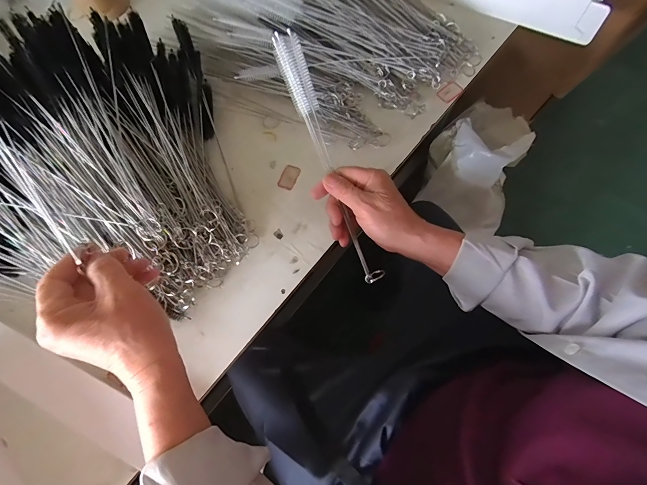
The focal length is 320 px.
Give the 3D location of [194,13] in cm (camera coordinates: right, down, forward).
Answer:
(-18.3, -32.3, 45.5)

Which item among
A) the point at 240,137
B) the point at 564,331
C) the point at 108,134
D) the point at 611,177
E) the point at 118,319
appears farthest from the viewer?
the point at 611,177

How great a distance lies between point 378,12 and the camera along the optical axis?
45.5 cm

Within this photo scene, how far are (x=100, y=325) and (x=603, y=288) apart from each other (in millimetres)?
446

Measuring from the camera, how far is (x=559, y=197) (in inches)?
44.14

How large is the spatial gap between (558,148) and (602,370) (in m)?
0.934

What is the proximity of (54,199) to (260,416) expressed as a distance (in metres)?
0.404

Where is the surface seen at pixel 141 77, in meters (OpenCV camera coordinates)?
(-0.225, -0.203, 0.398)

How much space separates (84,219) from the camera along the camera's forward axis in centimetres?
35.4

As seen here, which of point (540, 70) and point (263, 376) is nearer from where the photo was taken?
point (263, 376)

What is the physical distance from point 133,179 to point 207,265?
126 millimetres

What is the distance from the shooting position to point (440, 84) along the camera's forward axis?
18.52 inches

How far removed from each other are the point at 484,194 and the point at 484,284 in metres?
0.417

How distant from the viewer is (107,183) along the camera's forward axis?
1.183 ft

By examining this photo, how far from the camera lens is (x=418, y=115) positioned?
45.1 centimetres

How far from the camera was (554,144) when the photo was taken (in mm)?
948

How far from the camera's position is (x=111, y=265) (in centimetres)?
27.2

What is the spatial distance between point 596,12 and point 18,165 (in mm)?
771

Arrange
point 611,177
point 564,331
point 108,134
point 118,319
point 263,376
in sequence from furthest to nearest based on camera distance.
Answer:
point 611,177 > point 263,376 > point 108,134 > point 564,331 > point 118,319

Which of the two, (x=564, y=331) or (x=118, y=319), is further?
(x=564, y=331)

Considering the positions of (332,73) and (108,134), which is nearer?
(108,134)

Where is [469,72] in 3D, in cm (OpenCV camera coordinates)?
(21.3, -24.7, 47.0)

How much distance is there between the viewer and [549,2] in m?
0.491
